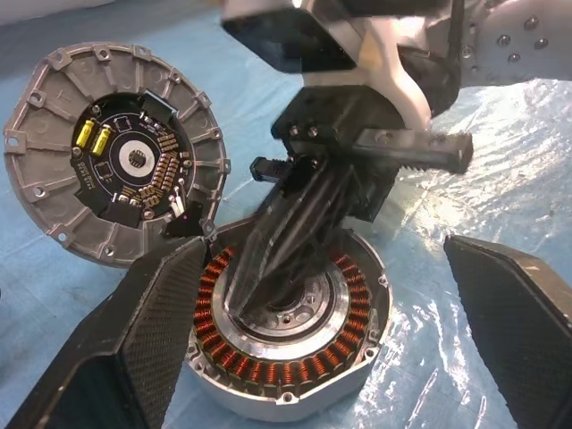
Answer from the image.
- estimated depth of the point at 328,256 (centimeters): 16
- depth at the point at 473,111 (centimeters): 31
- depth to the point at 343,87 (centimeters): 15
- the point at 379,71 distance from the point at 328,256 (centimeters): 8
- estimated depth of the point at 483,100 (centimeters): 33
- the point at 563,24 distance from lens (centimeters): 15
- estimated depth of the point at 379,71 (centimeters): 14
